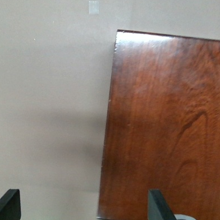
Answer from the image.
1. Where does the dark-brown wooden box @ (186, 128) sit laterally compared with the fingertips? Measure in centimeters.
15.9 cm to the right.
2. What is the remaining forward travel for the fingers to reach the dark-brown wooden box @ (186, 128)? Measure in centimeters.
20.5 cm.
